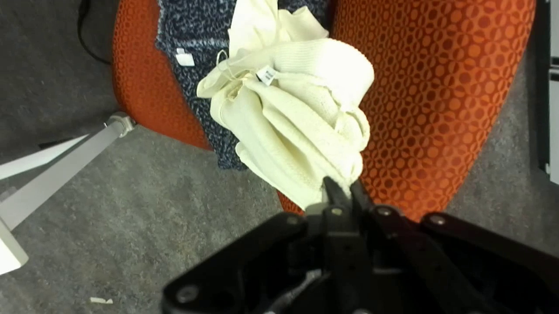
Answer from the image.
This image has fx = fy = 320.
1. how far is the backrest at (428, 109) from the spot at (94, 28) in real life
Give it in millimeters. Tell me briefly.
The backrest at (428, 109) lies at a distance from the spot at (94, 28) of about 1200 millimeters.
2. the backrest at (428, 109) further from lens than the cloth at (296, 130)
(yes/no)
yes
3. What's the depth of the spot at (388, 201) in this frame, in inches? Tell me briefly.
Seen from the camera, the spot at (388, 201) lies at a depth of 16.6 inches.
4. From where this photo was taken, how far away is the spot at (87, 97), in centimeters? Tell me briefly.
Measured from the camera, the spot at (87, 97) is 123.2 centimeters away.
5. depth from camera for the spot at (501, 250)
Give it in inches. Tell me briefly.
The distance between the lens and the spot at (501, 250) is 4.0 inches.
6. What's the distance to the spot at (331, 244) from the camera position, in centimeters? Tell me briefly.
The spot at (331, 244) lies at roughly 10.0 centimeters from the camera.
